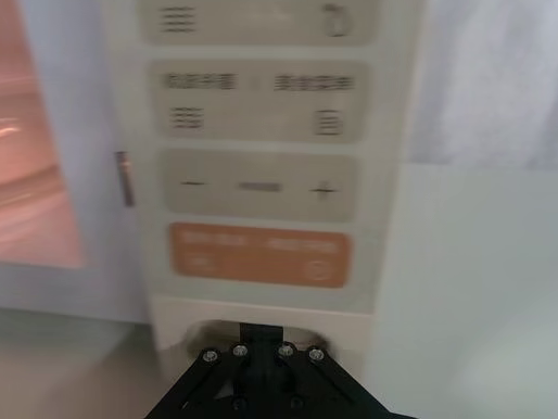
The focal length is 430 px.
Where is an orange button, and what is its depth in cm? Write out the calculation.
Pixel: (309, 258)
Edge pixels: (171, 249), (350, 261)
Size in the image = √((350 − 171)² + (261 − 249)²) = 179 px
True size ≈ 5.8 cm
Distance = focal length × true size / size in the image = 430 × 5.8 / 179 = 13.9 cm
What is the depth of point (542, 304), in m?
0.229
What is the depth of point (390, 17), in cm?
9.9
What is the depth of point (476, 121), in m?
0.423
